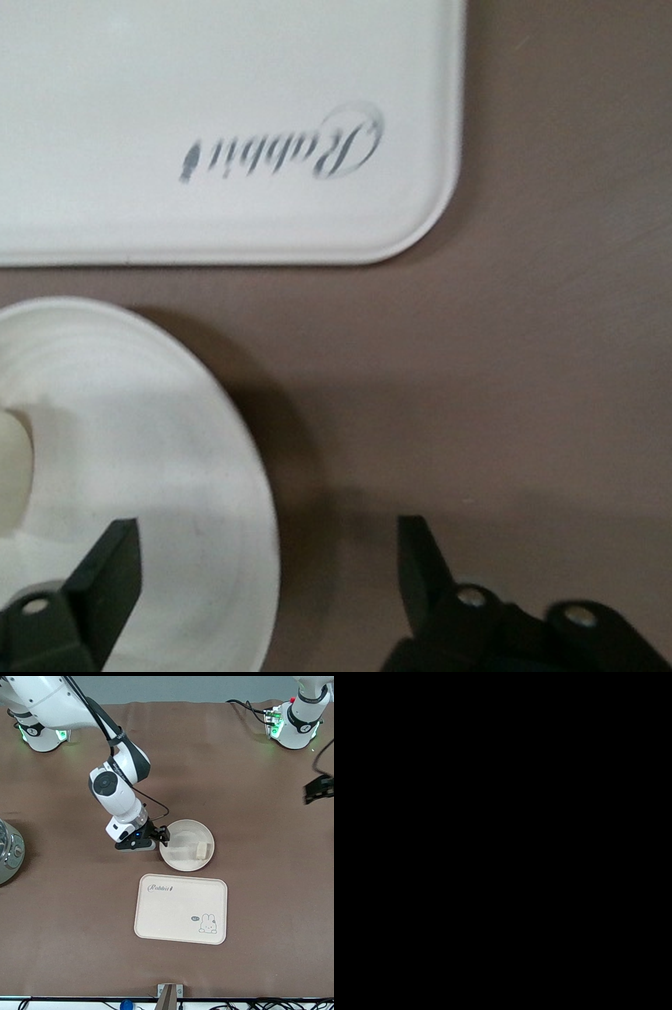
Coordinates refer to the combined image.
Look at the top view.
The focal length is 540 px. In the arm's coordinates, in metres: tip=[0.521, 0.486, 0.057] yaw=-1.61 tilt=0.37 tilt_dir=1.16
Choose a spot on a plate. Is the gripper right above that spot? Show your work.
Plate: pixel (105, 406)
Where the gripper would land: (322, 490)
Offset right in the picture: about -0.100 m
Offset up in the picture: about 0.031 m
Picture right, in the arm's axes = (cos(yaw), sin(yaw)) = (cos(-1.61), sin(-1.61)) = (-0.039, -0.999)
Picture up, in the arm's axes = (-sin(yaw), cos(yaw)) = (0.999, -0.039)
Move = offset right * picture right + offset up * picture up = -0.100 * (-0.039, -0.999) + 0.031 * (0.999, -0.039) = (0.035, 0.099) m
Target = tip + move = (0.521, 0.486) + (0.035, 0.099) = (0.556, 0.585) m
Distance to move = sqrt(0.035^2 + 0.099^2) = 0.105 m
Lined up (within 0.02 m)? 0.105 >= 0.02, so no
